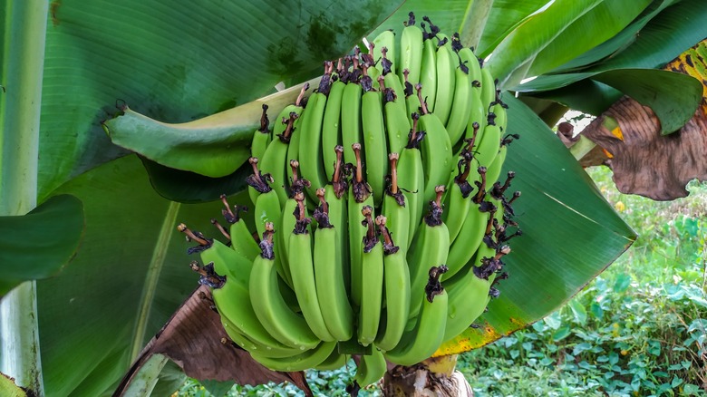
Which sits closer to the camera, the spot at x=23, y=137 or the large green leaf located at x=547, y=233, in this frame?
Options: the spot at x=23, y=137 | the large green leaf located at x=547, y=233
the spot at x=23, y=137
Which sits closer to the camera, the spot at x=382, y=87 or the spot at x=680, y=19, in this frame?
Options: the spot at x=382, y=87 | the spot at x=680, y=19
the spot at x=382, y=87
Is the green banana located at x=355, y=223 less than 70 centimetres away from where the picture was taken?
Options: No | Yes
No
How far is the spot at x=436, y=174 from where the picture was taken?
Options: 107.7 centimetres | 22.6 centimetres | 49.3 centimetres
107.7 centimetres
